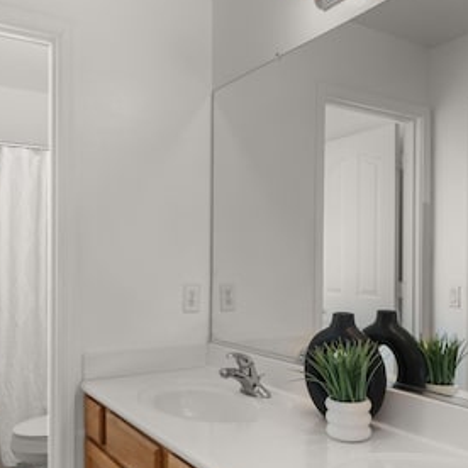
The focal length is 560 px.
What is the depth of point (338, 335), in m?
1.488
